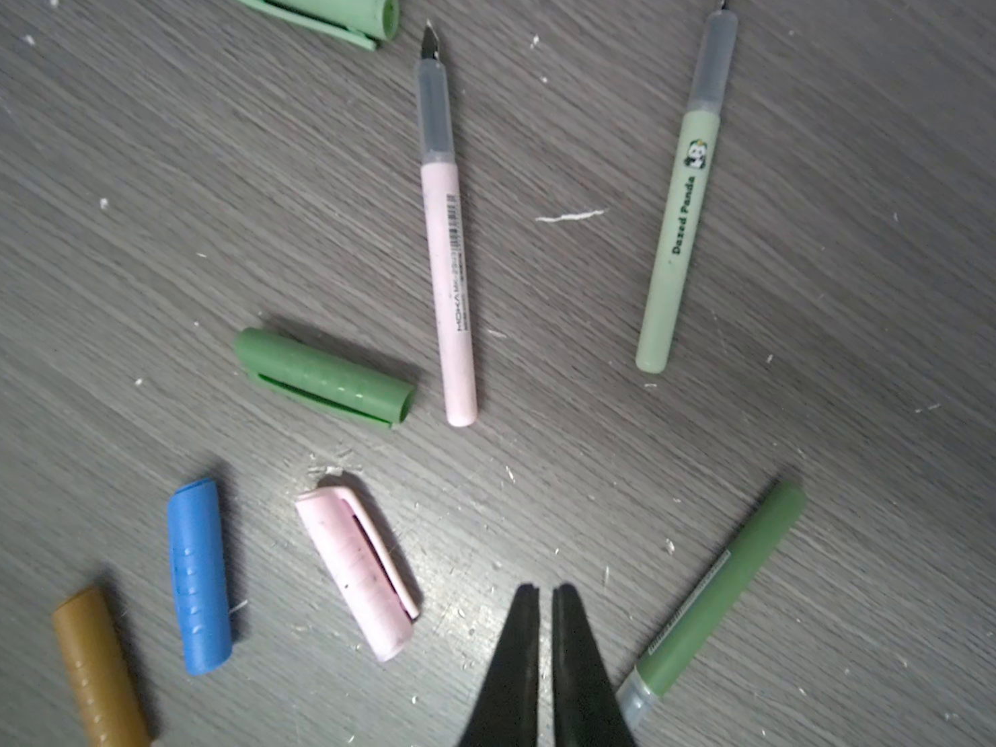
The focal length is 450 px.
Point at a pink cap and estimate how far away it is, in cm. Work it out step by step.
Position in the image: (359, 572)
Endpoints: (319, 487), (404, 646)
Apparent size = sqrt((404 - 319)^2 + (646 - 487)^2) = 180 px
Physical size ≈ 5.7 cm
Depth = focal length * physical size / apparent size = 450 * 5.7 / 180 = 14.2 cm
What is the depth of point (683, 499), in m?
0.160
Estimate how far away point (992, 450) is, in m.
0.160
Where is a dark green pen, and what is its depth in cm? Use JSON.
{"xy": [721, 590], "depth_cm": 15.4}
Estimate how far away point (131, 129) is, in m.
0.154
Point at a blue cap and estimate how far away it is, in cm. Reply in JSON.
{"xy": [198, 576], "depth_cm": 14.8}
